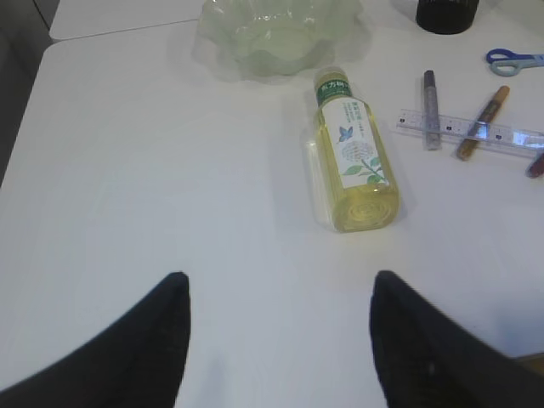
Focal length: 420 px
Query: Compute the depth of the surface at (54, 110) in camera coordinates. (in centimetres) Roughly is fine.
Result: roughly 57 cm
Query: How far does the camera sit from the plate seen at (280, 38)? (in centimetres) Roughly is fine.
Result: roughly 62 cm
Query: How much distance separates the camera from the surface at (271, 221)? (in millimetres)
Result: roughly 426 mm
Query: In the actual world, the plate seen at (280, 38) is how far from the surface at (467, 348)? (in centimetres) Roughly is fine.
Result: roughly 60 cm
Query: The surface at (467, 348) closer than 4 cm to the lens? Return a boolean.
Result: false
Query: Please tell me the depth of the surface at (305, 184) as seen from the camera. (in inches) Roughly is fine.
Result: roughly 18 in
